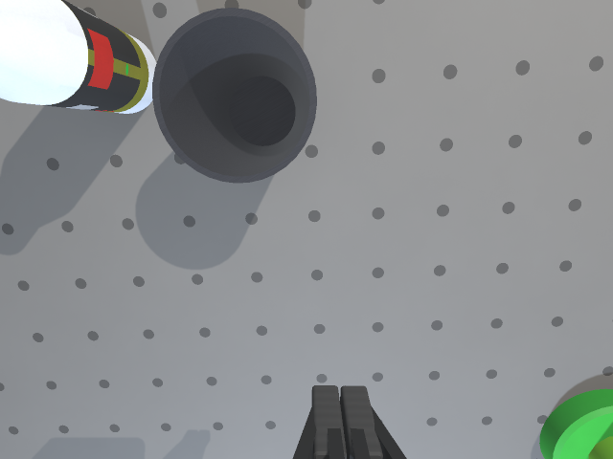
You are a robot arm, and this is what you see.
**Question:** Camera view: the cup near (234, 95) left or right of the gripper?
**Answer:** Left

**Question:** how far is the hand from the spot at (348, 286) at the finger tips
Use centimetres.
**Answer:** 17 centimetres

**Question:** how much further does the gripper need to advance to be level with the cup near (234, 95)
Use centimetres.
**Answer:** 16 centimetres

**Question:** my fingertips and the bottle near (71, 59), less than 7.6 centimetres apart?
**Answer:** Nope

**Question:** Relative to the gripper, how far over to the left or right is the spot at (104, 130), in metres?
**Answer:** Left 0.14 metres

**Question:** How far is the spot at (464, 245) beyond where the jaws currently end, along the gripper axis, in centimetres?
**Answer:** 16 centimetres

